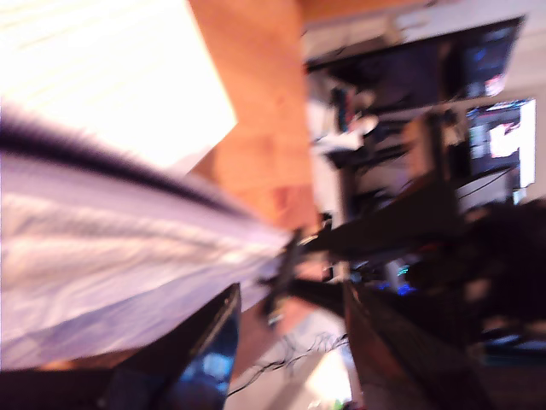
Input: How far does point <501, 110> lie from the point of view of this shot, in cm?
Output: Point <501, 110> sits about 250.3 cm away.
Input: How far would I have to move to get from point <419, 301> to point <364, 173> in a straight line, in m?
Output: Straight line: 2.947 m.
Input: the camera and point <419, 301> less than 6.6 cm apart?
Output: no
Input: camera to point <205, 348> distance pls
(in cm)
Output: I'd say 9.3 cm.
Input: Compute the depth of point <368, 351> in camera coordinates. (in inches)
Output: Estimated at 4.1 in.
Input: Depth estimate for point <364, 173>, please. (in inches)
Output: Estimated at 119.0 in.
